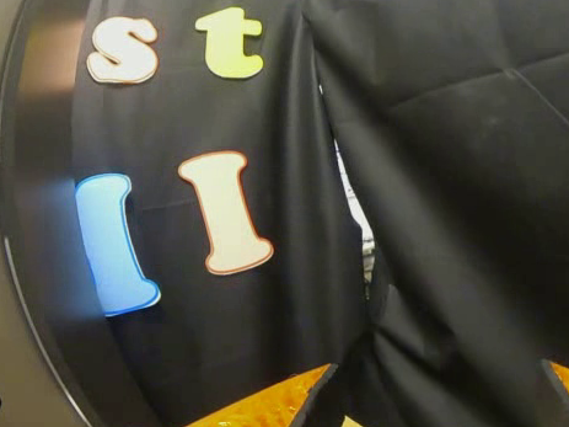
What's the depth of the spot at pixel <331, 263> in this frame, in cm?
It's roughly 101.6 centimeters from the lens.

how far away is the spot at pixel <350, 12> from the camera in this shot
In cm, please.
It's roughly 95.9 centimeters from the lens.

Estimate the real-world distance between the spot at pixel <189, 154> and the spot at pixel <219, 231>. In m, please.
Best guess: 0.226 meters.

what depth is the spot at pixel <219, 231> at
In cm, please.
94.3 centimeters, roughly.

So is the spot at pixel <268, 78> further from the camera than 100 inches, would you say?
no

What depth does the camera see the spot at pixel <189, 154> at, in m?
Close to 0.960 meters.

